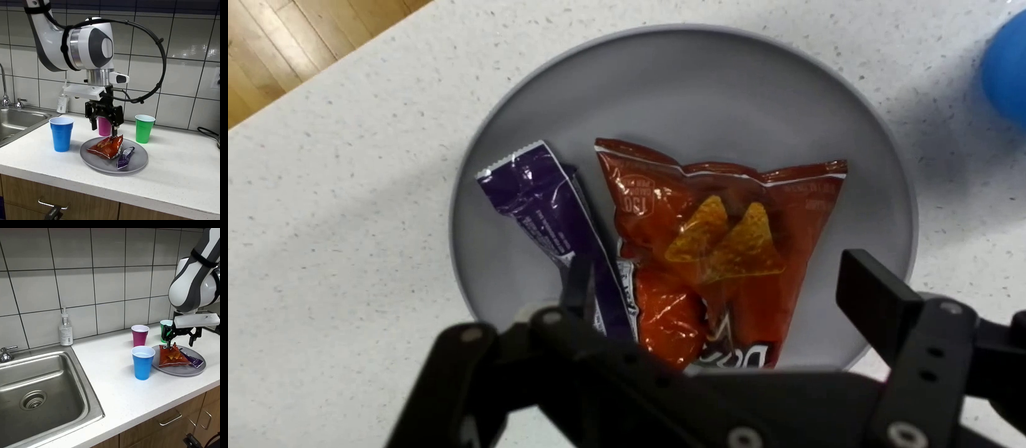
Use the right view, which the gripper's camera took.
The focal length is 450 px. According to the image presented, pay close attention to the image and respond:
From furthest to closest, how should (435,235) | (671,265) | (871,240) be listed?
(435,235) > (871,240) > (671,265)

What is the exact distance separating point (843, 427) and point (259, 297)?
0.382 metres

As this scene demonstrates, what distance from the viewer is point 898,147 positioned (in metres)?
0.225

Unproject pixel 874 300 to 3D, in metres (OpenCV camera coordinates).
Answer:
(0.073, 0.025, 0.137)

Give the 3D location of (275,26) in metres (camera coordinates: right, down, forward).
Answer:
(-0.844, -0.460, 1.083)

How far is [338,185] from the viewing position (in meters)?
0.275

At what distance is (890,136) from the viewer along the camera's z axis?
0.737ft

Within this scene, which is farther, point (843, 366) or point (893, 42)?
point (843, 366)

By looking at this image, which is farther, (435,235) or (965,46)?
(435,235)

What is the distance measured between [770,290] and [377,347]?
0.924 feet

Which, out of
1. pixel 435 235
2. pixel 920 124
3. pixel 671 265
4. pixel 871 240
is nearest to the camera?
pixel 671 265

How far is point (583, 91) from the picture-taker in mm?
234

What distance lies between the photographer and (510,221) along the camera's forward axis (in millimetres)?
273

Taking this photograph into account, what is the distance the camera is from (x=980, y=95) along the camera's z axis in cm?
22.7

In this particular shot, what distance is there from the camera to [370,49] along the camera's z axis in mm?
239

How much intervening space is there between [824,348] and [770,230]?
0.403 feet

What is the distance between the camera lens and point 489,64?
23.8cm

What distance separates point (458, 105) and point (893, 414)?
0.793 feet

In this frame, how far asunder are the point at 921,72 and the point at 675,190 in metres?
0.136

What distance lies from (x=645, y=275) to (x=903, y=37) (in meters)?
0.171

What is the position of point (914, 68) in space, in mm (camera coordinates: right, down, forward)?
(139, -74, 224)

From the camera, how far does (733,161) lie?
248mm
